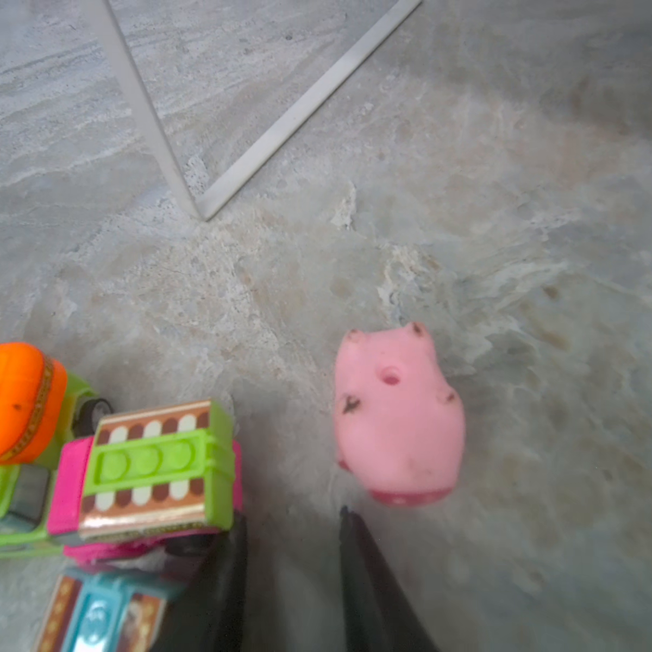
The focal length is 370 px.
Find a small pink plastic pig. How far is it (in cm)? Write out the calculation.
Pixel: (398, 406)
Endpoints: (334, 424), (462, 407)
Size in pixels = √((462 − 334)² + (424 − 407)²) = 129 px
Real size ≈ 3.0 cm
Distance = focal length × real size ÷ size in pixels = 370 × 3.0 ÷ 129 = 8.6 cm
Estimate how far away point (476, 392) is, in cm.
11.3
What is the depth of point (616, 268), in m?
0.13
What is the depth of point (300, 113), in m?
0.18
